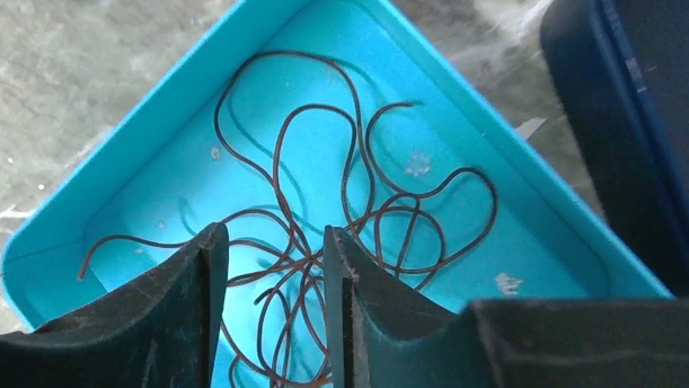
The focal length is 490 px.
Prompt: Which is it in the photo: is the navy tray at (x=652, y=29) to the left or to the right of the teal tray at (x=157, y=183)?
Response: Right.

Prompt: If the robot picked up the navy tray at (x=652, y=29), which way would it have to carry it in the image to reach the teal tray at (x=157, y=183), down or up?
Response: Down.

